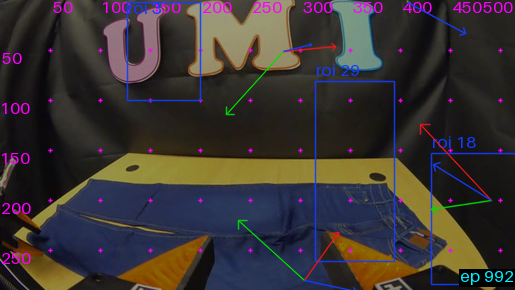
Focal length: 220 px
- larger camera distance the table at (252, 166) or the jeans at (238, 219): The table
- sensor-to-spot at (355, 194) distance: 0.490 metres
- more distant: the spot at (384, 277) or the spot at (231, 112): The spot at (231, 112)
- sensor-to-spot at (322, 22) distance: 0.603 metres
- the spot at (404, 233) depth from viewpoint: 0.326 metres
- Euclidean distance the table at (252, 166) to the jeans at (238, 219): 0.285 metres
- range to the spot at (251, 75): 0.678 metres
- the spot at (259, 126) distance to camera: 0.745 metres
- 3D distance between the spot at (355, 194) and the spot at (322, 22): 0.625 metres
